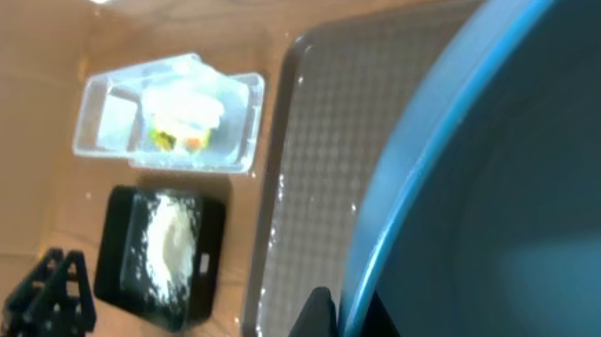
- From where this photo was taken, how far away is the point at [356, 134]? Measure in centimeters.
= 49.6
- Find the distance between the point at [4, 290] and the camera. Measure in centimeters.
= 98.4
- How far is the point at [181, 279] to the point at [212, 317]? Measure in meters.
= 0.088
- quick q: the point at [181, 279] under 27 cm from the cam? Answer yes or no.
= No
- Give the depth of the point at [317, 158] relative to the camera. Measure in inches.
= 20.8
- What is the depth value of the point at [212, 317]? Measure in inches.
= 23.9
